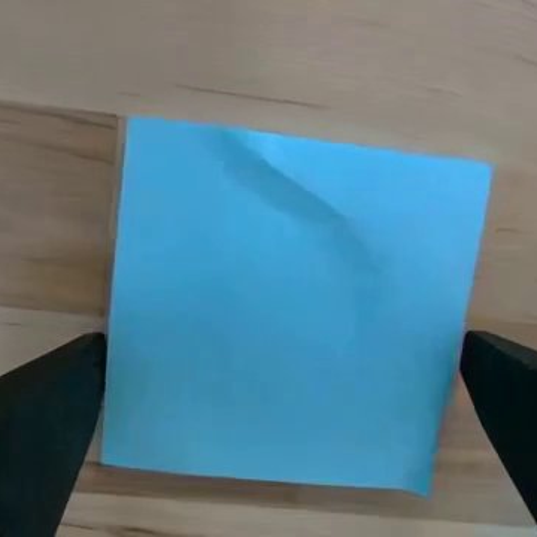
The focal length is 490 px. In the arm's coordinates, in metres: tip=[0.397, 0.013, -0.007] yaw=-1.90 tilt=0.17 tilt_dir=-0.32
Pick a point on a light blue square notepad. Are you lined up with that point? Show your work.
Light blue square notepad: pixel (297, 305)
Spot straight below the gripper: (291, 353)
Offset right in the image ≈ 0.000 m
Offset up in the image ≈ 0.012 m
Image right, in the arm's axes = (cos(yaw), sin(yaw)) = (cos(-1.90), sin(-1.90)) = (-0.323, -0.946)
Image up, in the arm's axes = (-sin(yaw), cos(yaw)) = (0.946, -0.323)
Move = offset right · image right + offset up · image up = 0.000 · (-0.323, -0.946) + 0.012 · (0.946, -0.323) = (0.011, -0.004) m
Target = tip + move = (0.397, 0.013) + (0.011, -0.004) = (0.408, 0.009) m
Length of the move = √(0.011² + (-0.004)²) = 0.012 m
Lined up (within 0.02 m)? 0.012 < 0.02, so yes
